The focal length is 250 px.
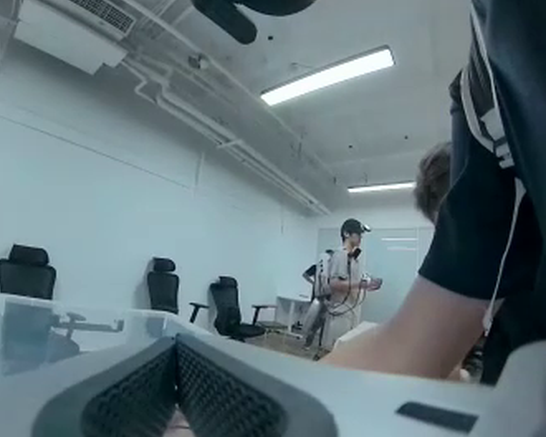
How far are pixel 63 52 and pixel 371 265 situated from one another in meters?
6.219

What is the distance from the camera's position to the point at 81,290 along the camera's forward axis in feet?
5.955

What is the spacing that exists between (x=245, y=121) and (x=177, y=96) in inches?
65.29

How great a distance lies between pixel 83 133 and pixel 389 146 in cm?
515.2

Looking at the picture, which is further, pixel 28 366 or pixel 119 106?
pixel 119 106

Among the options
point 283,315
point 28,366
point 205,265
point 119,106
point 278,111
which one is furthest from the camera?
point 283,315

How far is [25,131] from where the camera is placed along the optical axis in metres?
1.377

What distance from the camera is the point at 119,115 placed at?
2256 mm

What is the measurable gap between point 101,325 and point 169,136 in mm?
2888

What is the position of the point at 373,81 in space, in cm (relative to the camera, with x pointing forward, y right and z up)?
(327.9, 144.3, 177.9)

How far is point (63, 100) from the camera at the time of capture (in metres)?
1.683

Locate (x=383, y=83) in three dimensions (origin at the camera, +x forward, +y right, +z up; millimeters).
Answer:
(3301, 1591, 1766)

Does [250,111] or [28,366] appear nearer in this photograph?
[28,366]

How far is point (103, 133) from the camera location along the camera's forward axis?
2082mm

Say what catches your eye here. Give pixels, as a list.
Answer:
- person [351, 270]

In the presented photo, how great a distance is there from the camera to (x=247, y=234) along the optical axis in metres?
4.205

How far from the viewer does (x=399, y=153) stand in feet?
17.019

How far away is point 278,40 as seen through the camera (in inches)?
100.76
